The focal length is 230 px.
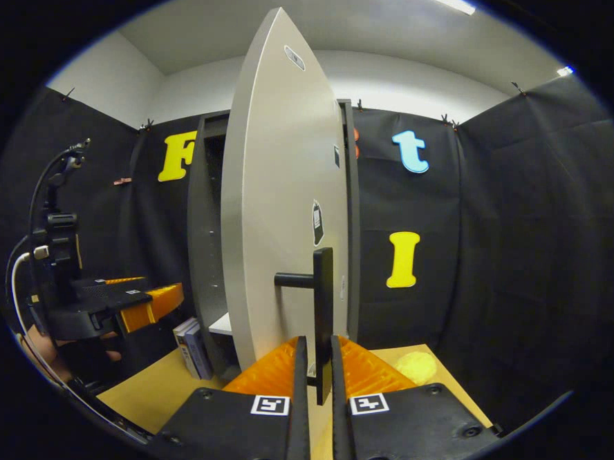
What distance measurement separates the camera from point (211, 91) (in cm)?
92.9

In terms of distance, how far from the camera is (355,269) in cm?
39.6

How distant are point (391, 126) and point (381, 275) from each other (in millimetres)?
799

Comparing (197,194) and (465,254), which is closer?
(197,194)

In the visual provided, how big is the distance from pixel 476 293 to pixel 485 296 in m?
0.05

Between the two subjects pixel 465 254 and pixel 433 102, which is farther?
pixel 433 102

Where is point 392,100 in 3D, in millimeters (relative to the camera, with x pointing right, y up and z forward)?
(458, 813, 959)

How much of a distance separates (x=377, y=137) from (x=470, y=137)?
485 mm

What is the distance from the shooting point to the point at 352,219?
1.289 feet

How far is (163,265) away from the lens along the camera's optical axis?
0.87m

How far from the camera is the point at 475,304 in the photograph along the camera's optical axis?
70.9 centimetres

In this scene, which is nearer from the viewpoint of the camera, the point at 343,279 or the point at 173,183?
the point at 343,279

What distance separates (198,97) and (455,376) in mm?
2140

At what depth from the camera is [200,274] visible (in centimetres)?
41.9

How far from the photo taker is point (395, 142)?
35.47 inches

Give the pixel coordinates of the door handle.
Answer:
[322,307]

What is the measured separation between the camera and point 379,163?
901 millimetres

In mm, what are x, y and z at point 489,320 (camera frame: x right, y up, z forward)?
(737, -410, 602)
